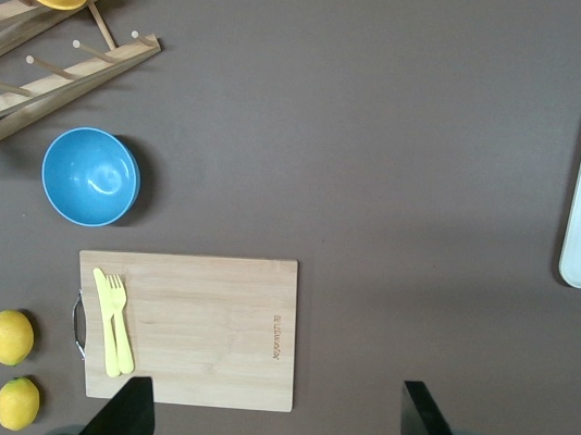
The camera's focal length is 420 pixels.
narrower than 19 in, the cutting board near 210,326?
yep
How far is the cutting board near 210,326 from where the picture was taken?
64.2 cm
